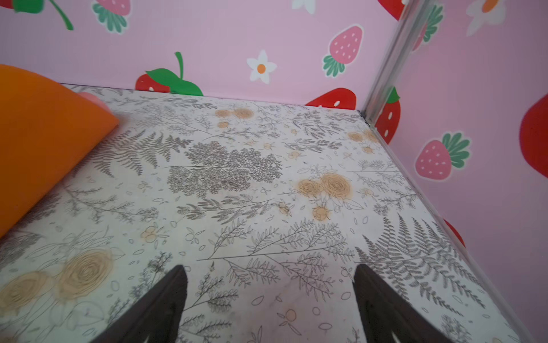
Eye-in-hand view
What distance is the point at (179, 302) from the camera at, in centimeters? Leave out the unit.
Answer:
8.8
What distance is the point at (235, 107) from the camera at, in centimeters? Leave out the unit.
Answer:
39.7
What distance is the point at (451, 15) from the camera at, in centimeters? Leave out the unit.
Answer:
30.1
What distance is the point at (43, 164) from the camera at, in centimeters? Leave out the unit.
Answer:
20.4
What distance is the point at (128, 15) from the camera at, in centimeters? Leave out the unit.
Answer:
35.7
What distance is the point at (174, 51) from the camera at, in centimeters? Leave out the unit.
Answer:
39.5
